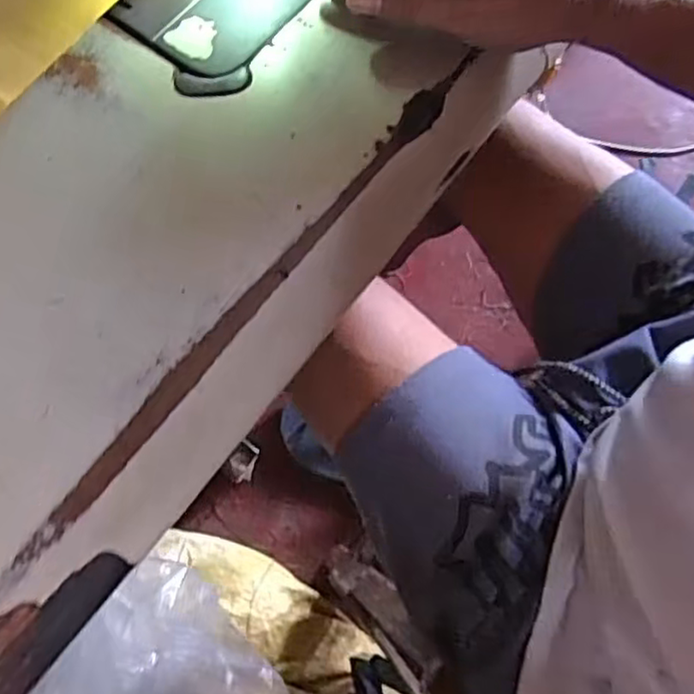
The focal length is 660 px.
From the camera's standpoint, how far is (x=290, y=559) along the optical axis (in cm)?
98.9

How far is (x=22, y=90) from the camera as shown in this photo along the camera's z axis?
319 millimetres

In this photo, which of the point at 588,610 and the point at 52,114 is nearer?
the point at 52,114

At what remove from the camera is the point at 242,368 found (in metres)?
0.317

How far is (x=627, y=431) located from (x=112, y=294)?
28.9 cm

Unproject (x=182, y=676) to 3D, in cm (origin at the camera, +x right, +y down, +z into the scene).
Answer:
(-14.8, 27.7, 62.6)

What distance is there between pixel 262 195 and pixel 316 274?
48mm

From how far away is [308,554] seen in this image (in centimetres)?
99.9

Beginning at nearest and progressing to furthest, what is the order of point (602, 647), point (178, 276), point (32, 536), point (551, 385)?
point (32, 536)
point (178, 276)
point (602, 647)
point (551, 385)

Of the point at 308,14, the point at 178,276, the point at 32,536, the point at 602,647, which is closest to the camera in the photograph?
the point at 32,536

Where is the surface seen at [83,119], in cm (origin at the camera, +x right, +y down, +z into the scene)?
(-14.1, -12.1, 32.0)

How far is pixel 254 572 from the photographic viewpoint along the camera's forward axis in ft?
3.072

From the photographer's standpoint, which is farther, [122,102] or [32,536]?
[122,102]

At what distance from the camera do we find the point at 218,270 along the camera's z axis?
1.017 feet

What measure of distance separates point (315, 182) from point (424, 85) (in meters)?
0.088

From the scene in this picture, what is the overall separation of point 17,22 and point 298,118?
0.580 ft

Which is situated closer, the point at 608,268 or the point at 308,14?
the point at 308,14

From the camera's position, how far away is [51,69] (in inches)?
12.71

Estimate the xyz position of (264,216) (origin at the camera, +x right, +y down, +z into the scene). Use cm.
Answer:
(-4.2, -6.6, 32.0)

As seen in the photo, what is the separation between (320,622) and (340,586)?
8.6 cm

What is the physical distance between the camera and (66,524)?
28.2cm

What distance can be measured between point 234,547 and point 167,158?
2.451 feet

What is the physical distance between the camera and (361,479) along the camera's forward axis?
45.2cm
